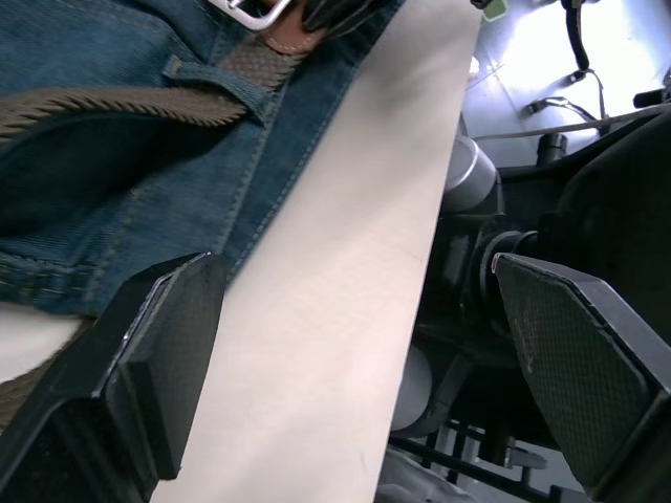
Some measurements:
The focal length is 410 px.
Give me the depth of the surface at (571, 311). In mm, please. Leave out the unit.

72

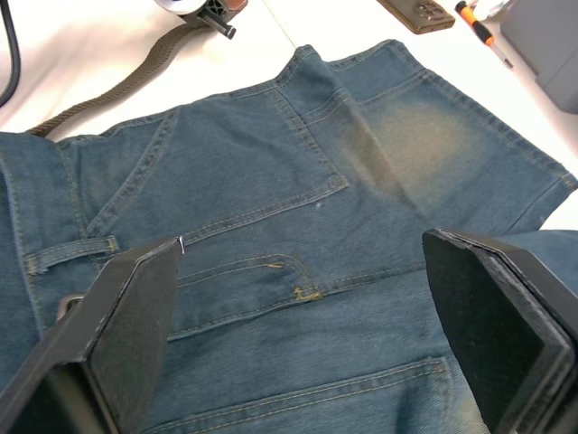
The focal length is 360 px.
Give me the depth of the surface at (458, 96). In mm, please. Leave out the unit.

403

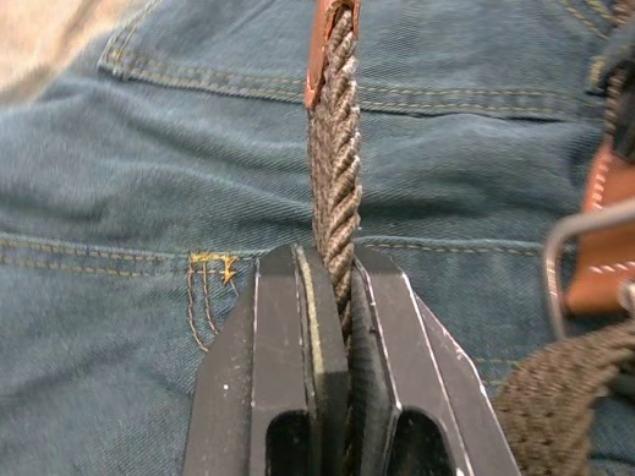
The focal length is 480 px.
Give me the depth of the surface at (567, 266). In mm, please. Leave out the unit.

136

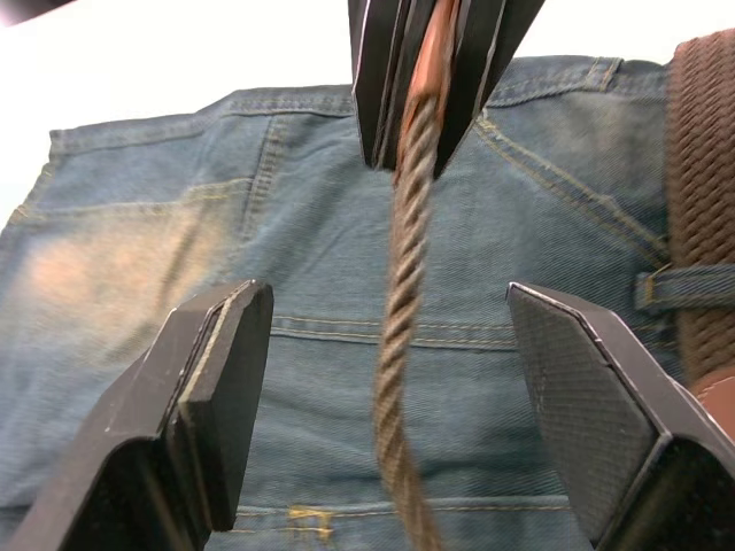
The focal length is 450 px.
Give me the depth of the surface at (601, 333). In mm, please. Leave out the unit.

71

